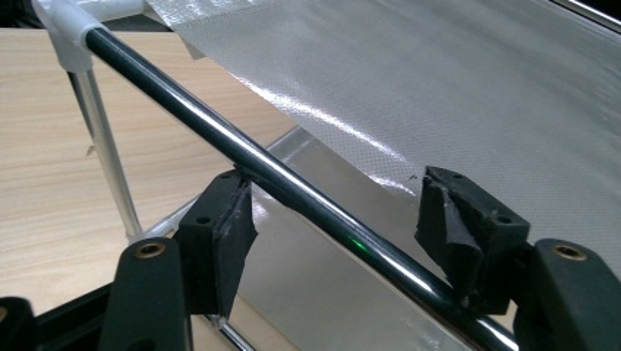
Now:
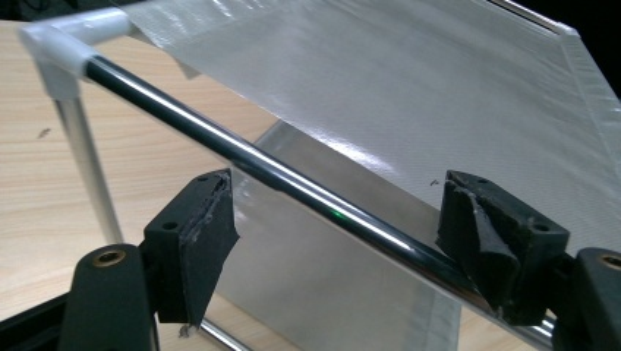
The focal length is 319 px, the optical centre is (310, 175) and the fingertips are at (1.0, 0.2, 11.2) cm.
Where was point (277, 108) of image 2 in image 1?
[424, 149]
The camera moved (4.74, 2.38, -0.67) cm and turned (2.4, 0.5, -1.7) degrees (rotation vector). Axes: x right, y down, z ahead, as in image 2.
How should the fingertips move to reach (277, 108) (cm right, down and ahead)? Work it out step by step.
In image 1: (424, 149)
Lens distortion: small
Corrected for the turn = (424, 149) rotated by (-2.4, -0.5, 1.7) degrees = (421, 166)
Disparity in x = 421 − 277 = 144 px
Pixels from centre = 421 − 310 = 111 px
Depth = (focal length × move right − pixels from centre × move ahead) / disparity = (319 × 4.74 − 111 × (-0.67)) / 144 = (1512.06 − (-74.37)) / 144 = 1586.43 / 144 = 11.0 cm
Right of the camera = (x − centre x) × depth / focal length = (277 − 310) × 11.0 / 319 = -1.1 cm
Down from the camera = (y − centre y) × depth / focal length = (108 − 175) × 11.0 / 319 = -2.3 cm
From the fingertips = (right, down, depth) − fingertips = (-1.1, -2.3, 11.0) − (1.0, 0.2, 11.2) = (-2.1, -2.5, -0.2) cm
Between the fingers? no
